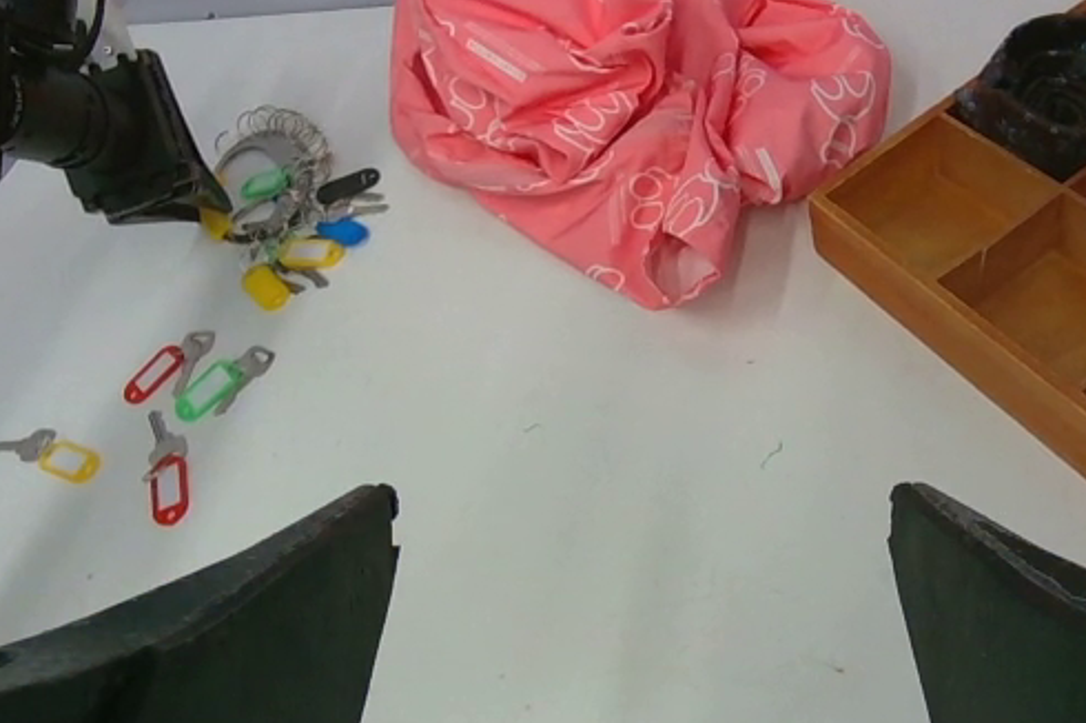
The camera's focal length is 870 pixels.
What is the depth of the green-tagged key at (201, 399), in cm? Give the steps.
Actual size ~ 4.8 cm
Endpoints: (182, 419), (237, 364)
Size in the image = sqrt((237 - 182)**2 + (419 - 364)**2) = 78 px
Distance from the camera = focal length * actual size / size in the image = 870 * 4.8 / 78 = 53.5 cm
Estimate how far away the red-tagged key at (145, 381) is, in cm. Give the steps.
Actual size ~ 4.7 cm
Endpoints: (127, 400), (179, 349)
Size in the image = sqrt((179 - 127)**2 + (400 - 349)**2) = 73 px
Distance from the camera = focal length * actual size / size in the image = 870 * 4.7 / 73 = 56.0 cm
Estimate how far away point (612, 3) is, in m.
0.520
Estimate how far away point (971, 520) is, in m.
0.123
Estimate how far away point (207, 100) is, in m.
0.742
